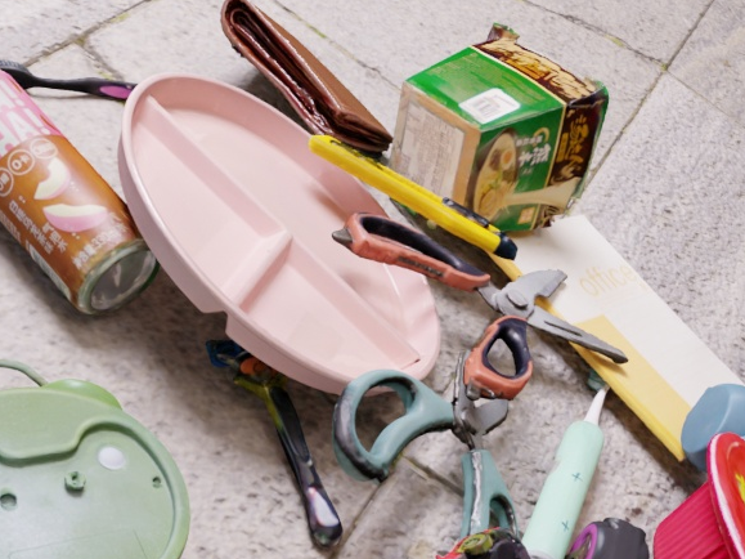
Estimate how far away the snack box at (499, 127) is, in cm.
81.8
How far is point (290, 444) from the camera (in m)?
0.631
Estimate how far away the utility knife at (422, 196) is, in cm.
76.3
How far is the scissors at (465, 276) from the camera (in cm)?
74.3
